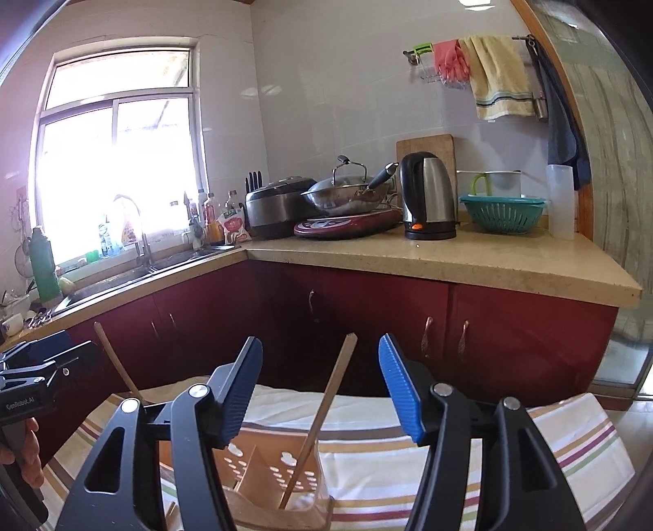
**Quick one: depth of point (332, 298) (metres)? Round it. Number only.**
0.67

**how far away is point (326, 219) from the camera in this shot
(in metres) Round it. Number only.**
0.83

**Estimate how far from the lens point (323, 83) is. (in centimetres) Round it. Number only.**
106

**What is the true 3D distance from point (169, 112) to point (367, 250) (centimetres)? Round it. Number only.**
157

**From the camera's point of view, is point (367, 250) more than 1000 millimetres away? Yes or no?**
no

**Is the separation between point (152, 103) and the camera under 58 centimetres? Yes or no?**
no

